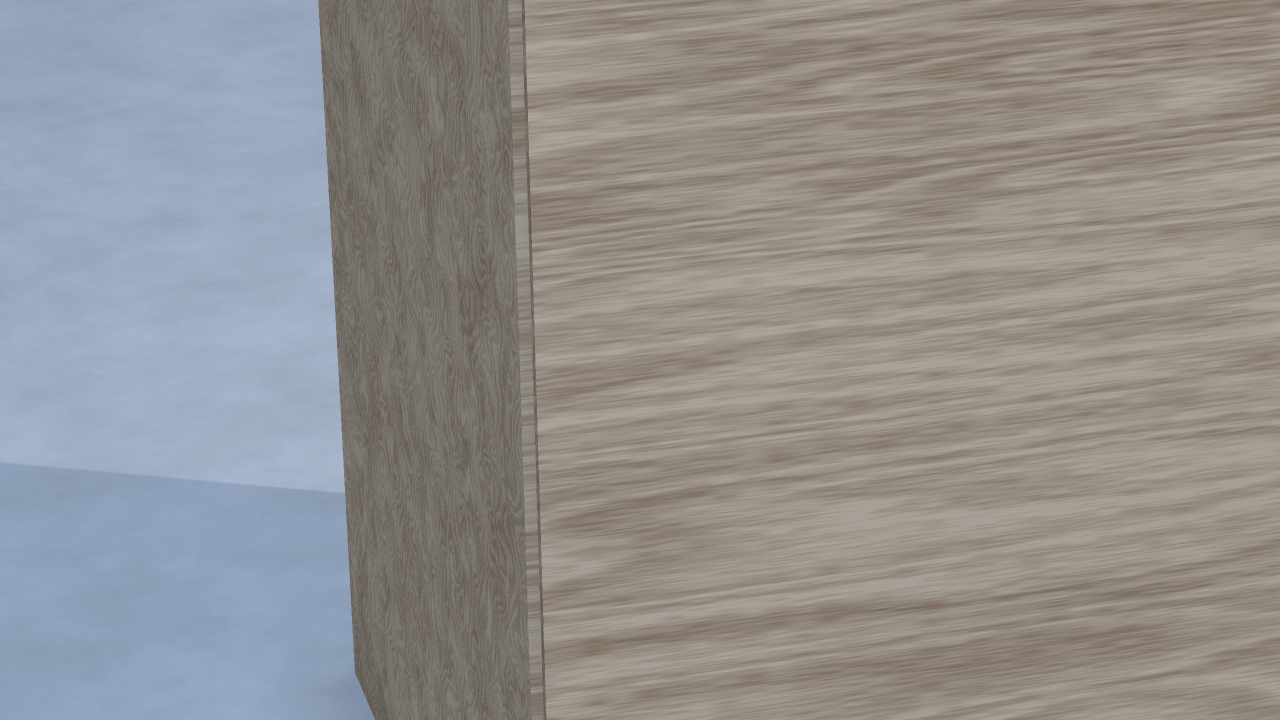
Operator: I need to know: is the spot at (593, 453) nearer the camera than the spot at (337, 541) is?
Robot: Yes.
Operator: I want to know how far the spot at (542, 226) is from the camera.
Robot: Roughly 98.7 cm from the viewpoint.
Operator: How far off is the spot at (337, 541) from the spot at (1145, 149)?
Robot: Best guess: 54.0 cm.
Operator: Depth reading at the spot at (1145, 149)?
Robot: I'd estimate 102.8 cm.
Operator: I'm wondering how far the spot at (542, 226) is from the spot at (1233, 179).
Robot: Roughly 20.6 cm in a straight line.
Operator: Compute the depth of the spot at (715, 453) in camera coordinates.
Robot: Roughly 102.9 cm from the viewpoint.
